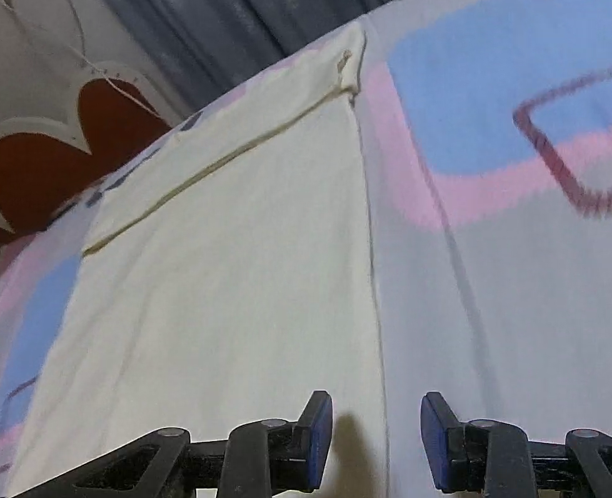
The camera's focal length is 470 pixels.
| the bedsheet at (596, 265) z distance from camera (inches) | 7.2 |
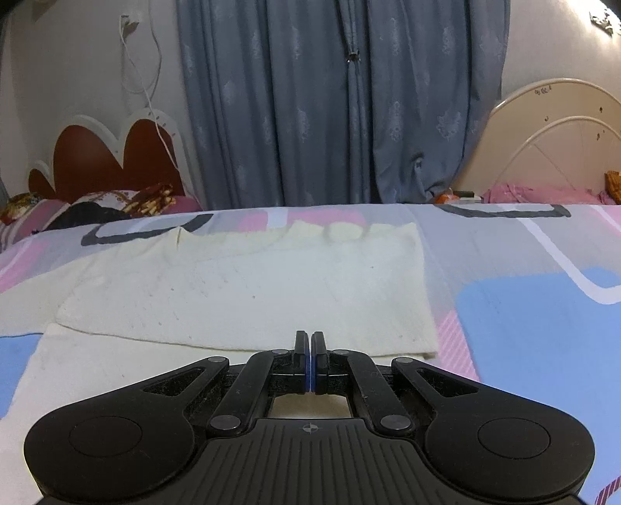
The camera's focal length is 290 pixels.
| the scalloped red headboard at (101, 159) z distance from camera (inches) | 45.4 |
